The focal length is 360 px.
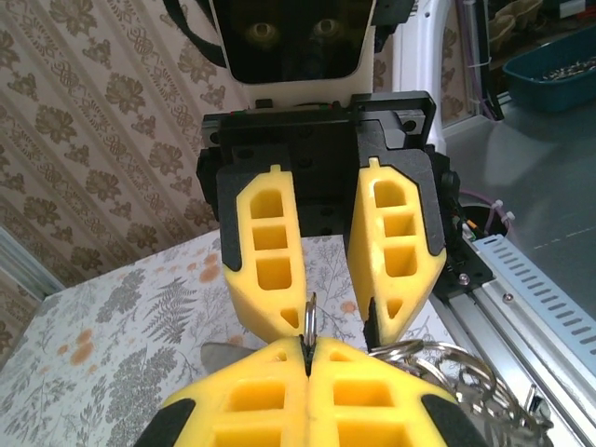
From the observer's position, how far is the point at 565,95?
1.995ft

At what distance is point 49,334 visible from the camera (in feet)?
2.161

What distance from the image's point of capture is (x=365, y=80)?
143 millimetres

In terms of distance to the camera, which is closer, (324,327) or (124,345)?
(324,327)

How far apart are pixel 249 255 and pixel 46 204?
787 millimetres

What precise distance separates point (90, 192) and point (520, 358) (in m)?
0.764

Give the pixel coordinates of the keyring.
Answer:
[310, 321]

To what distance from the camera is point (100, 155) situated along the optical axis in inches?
27.01

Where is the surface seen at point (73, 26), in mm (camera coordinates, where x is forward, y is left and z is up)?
(569, 361, 313)

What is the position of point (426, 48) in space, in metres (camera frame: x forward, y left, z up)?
(0.397, -0.138, 0.193)

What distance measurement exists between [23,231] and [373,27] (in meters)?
0.880

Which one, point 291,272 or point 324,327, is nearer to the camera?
point 291,272

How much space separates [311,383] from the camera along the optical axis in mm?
69

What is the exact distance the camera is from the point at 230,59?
0.118 m

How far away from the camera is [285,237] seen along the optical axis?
0.402 feet

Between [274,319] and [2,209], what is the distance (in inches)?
33.41

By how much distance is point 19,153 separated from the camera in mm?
662

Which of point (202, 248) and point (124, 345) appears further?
point (202, 248)
